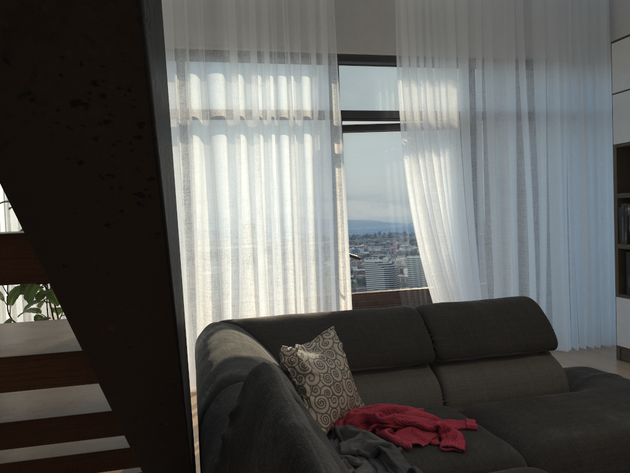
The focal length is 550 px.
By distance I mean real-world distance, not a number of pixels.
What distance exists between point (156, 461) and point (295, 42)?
349cm

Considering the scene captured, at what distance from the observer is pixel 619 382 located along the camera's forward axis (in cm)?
254

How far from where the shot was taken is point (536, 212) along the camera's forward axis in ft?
14.9

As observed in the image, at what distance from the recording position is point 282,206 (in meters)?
4.11

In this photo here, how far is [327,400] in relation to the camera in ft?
6.87

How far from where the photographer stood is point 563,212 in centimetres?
452

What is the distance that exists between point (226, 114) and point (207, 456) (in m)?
3.05

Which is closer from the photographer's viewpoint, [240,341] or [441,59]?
[240,341]

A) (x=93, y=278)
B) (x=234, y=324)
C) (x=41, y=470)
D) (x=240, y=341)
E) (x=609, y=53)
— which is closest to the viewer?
(x=93, y=278)

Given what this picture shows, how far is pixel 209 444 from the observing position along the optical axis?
4.26ft

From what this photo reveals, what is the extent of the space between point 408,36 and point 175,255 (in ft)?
13.2

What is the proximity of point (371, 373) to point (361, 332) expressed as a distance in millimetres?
189

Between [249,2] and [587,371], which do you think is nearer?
[587,371]

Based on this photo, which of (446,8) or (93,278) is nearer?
(93,278)

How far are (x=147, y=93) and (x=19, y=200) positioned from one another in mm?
131

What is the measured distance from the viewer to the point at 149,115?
1.05 feet

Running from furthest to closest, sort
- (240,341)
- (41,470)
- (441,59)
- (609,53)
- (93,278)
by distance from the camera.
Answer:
1. (609,53)
2. (441,59)
3. (240,341)
4. (41,470)
5. (93,278)

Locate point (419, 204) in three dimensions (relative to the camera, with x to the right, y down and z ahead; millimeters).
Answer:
(801, -247, 4167)

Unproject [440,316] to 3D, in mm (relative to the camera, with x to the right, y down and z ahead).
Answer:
(605, 386, 2625)

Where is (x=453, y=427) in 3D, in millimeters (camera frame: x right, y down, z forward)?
(500, 686, 1966)

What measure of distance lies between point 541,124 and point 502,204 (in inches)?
29.2

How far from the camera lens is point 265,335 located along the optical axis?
7.92 feet

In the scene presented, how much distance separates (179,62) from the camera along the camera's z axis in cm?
382
